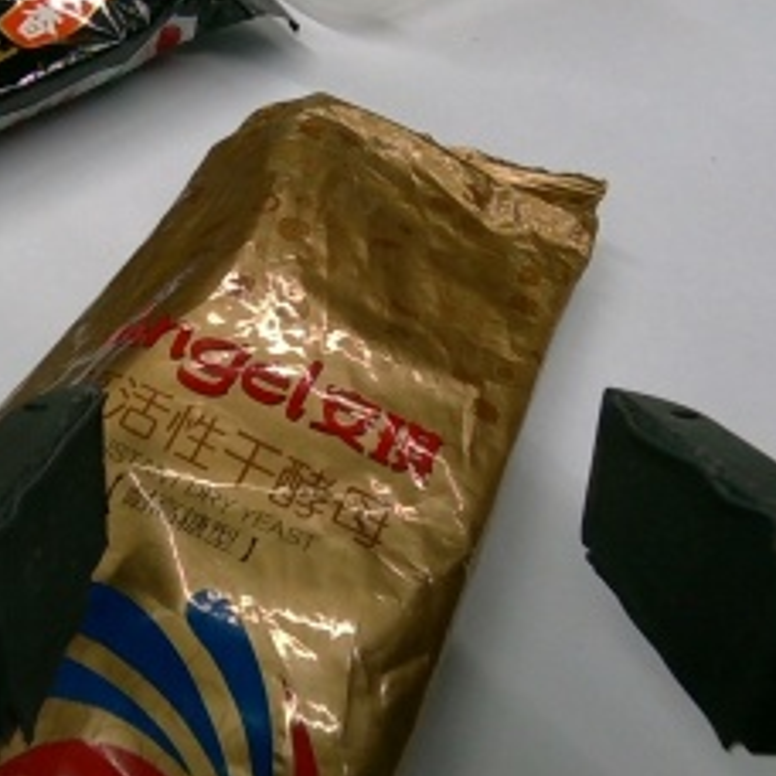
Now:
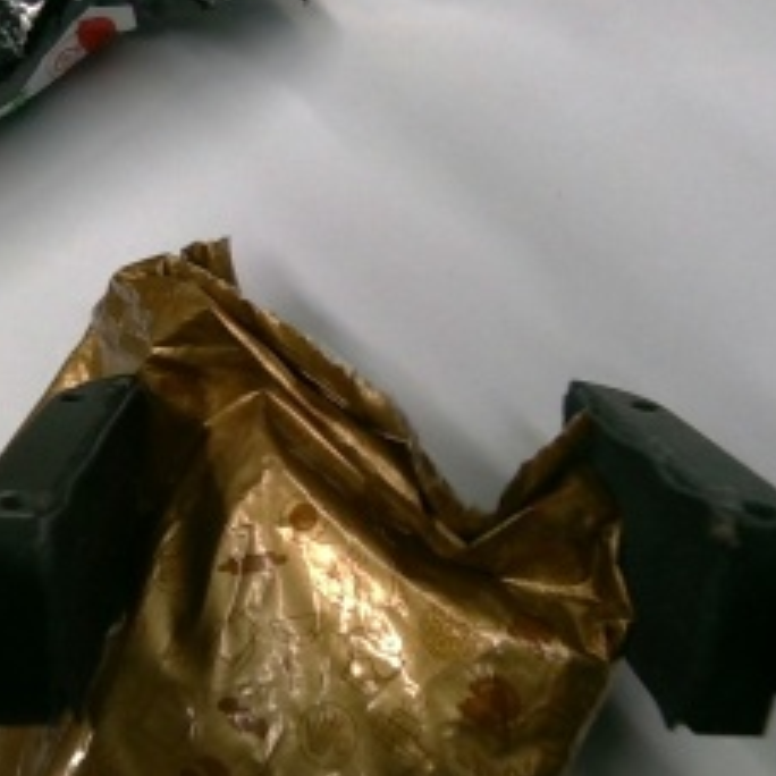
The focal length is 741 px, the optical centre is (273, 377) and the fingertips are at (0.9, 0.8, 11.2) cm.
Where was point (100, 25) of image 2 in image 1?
[172, 33]
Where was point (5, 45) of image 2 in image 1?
[135, 21]
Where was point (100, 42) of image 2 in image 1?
[167, 48]
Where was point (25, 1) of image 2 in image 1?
[142, 4]
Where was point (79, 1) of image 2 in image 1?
[180, 3]
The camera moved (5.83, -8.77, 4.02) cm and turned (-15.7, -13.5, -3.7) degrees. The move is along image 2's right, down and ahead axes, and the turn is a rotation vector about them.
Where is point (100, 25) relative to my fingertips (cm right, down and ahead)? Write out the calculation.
Same point in image 1: (172, 33)
Lens distortion: small
With the camera's turn undone = (172, 33) rotated by (15.7, 13.5, 3.7) degrees = (380, -259)
Parallax in y = -259 - 25 = -284 px
Pixels from centre = -259 - 377 = -636 px
Depth = (focal length * move down - pixels from centre * move ahead) / parallax = (741 * (-8.77) - (-636) * 4.02) / (-284) = (-6498.57 - (-2556.72)) / (-284) = -3941.85 / (-284) = 13.9 cm
Right of the camera = (x - centre x) * depth / focal length = (100 - 273) * 13.9 / 741 = -3.2 cm
Down from the camera = (y - centre y) * depth / focal length = (25 - 377) * 13.9 / 741 = -6.6 cm
Offset = (right, down, depth) - fingertips = (-3.2, -6.6, 13.9) - (0.9, 0.8, 11.2) = (-4.1, -7.4, 2.7) cm
Between the fingers? no
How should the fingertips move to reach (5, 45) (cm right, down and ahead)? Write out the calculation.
Same point in image 1: (135, 21)
Lens distortion: small
With the camera's turn undone = (135, 21) rotated by (15.7, 13.5, 3.7) degrees = (337, -272)
Parallax in x = 337 - 5 = 332 px
Pixels from centre = 337 - 273 = 64 px
Depth = (focal length * move right - pixels from centre * move ahead) / parallax = (741 * 5.83 - 64 * 4.02) / 332 = (4320.03 - 257.28) / 332 = 4062.75 / 332 = 12.2 cm
Right of the camera = (x - centre x) * depth / focal length = (5 - 273) * 12.2 / 741 = -4.4 cm
Down from the camera = (y - centre y) * depth / focal length = (45 - 377) * 12.2 / 741 = -5.5 cm
Offset = (right, down, depth) - fingertips = (-4.4, -5.5, 12.2) - (0.9, 0.8, 11.2) = (-5.3, -6.3, 1.0) cm
Between the fingers? no
